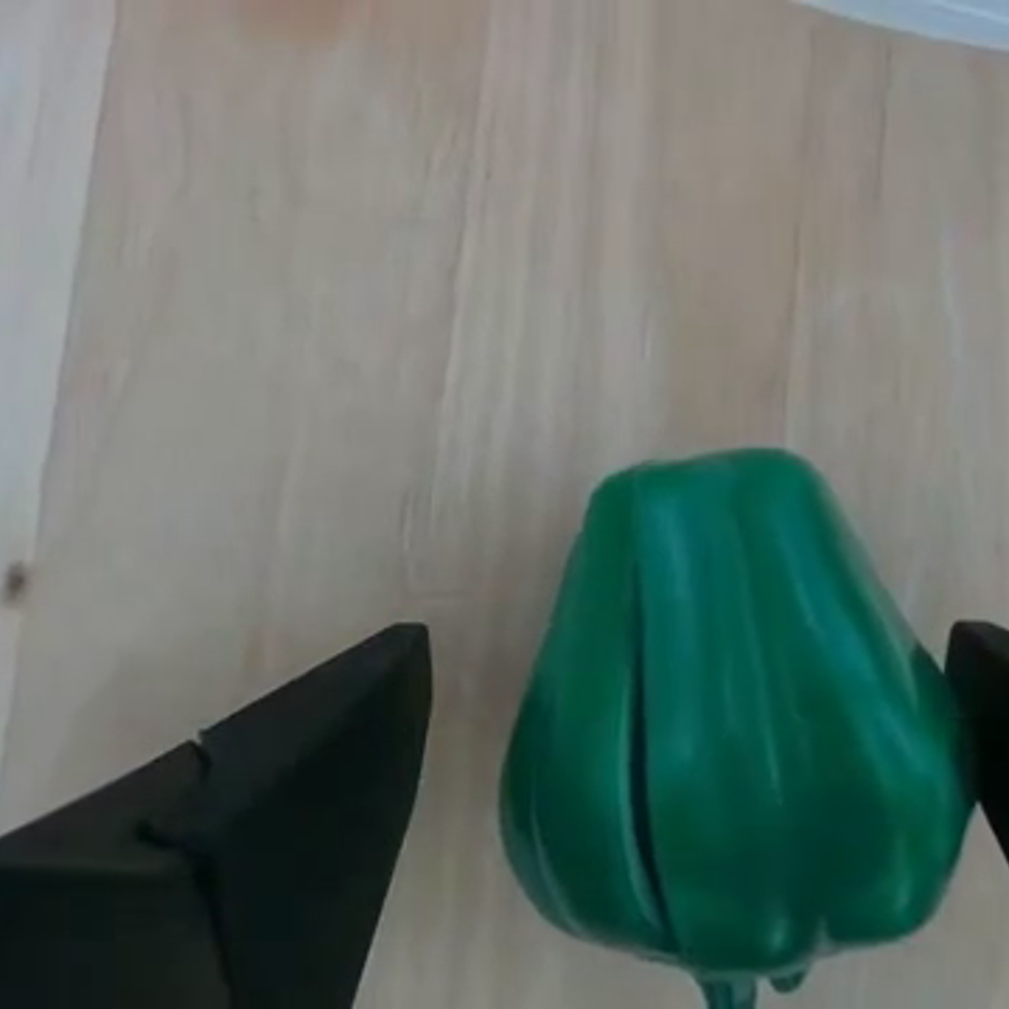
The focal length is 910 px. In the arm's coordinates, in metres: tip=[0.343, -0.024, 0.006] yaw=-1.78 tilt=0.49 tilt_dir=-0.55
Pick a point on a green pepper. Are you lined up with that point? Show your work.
Green pepper: pixel (735, 780)
Spot straight below the gripper: (699, 671)
Error right in the picture ≈ -0.002 m
Error up in the picture ≈ -0.009 m
Picture right, in the arm's axes = (cos(yaw), sin(yaw)) = (cos(-1.78), sin(-1.78)) = (-0.208, -0.978)
Picture up, in the arm's axes = (-sin(yaw), cos(yaw)) = (0.978, -0.208)
Move = error right * picture right + error up * picture up = -0.002 * (-0.208, -0.978) + (-0.009) * (0.978, -0.208) = (-0.008, 0.004) m
Goal = tip + move = (0.343, -0.024) + (-0.008, 0.004) = (0.335, -0.020) m
Distance to move = sqrt((-0.008)^2 + 0.004^2) = 0.009 m
Lined up (within 0.02 m)? 0.009 < 0.02, so yes
